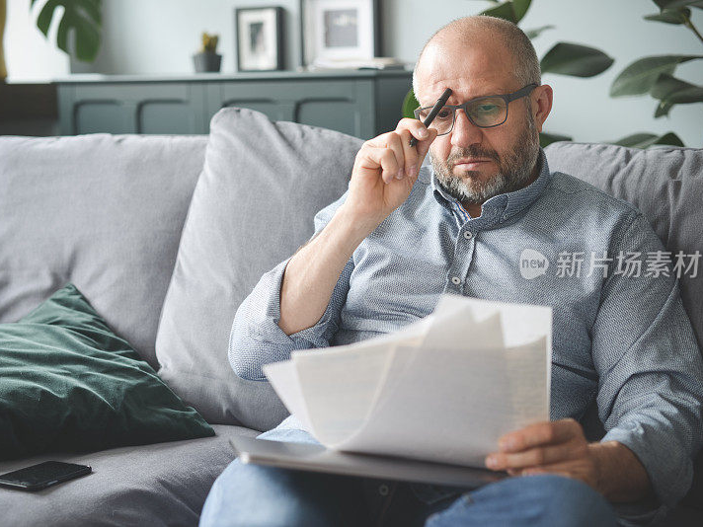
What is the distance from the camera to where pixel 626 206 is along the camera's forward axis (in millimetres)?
1291

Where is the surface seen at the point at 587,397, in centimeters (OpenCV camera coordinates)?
(37, 21, 126)

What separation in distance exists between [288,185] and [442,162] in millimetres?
382

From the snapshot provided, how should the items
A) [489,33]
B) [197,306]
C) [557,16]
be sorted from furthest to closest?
[557,16] → [197,306] → [489,33]

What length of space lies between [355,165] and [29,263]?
2.96 feet

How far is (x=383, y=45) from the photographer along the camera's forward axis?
309cm

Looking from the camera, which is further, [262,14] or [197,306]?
[262,14]

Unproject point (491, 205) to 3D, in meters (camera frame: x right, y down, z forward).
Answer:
(0.22, -0.09, 1.28)

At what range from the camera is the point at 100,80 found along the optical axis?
10.2 feet

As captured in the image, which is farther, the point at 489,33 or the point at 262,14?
the point at 262,14

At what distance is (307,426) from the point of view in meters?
0.91

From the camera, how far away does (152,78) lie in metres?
3.02

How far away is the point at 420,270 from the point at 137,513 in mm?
560

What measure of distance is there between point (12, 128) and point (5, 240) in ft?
5.55

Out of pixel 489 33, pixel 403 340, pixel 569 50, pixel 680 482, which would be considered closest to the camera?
pixel 403 340

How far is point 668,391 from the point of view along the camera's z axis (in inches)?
44.3

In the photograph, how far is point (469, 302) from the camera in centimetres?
81

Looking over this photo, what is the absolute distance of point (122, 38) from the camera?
11.9 ft

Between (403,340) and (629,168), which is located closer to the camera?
(403,340)

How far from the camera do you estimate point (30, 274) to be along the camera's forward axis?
177 centimetres

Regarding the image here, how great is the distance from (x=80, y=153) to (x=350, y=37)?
4.98ft

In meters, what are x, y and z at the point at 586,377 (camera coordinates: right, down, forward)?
(0.36, 0.17, 1.24)

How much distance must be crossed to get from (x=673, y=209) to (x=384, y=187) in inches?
18.9
